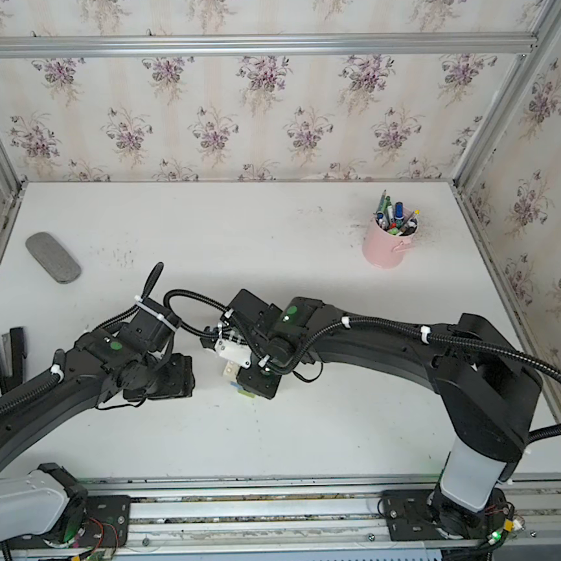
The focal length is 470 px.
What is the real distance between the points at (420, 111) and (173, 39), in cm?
59.2
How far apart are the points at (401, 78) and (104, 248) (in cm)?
77.3
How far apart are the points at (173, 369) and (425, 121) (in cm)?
83.8
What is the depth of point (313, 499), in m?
0.776
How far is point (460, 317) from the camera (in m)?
0.507
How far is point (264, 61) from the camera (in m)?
1.024
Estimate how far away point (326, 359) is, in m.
0.593
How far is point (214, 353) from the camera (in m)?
0.784
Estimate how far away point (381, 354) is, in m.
0.528
